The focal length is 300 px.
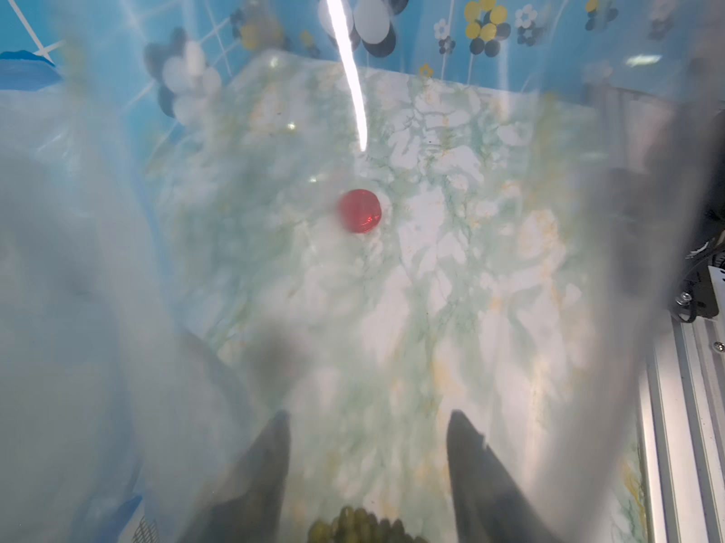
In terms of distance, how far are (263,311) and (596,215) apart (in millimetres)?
450

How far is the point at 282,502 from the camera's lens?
0.904ft

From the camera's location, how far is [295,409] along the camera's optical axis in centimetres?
31.0

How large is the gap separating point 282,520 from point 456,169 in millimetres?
448

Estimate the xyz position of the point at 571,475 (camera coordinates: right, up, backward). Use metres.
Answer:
(0.183, -0.168, -0.276)

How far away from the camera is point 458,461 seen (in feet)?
0.280

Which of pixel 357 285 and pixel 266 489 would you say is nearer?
pixel 266 489

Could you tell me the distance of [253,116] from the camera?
21.52 inches

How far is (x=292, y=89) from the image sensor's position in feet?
1.919

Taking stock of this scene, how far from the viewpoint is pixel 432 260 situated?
0.385 meters

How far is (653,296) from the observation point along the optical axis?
0.349 meters

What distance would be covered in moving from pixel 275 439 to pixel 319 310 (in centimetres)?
27.5

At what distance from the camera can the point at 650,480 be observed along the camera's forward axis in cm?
27.2

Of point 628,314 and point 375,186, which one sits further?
point 375,186

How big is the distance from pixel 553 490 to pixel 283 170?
48.2 centimetres

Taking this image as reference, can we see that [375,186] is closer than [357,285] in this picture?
No

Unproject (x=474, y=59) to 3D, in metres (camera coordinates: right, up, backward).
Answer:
(0.216, 0.387, -0.569)
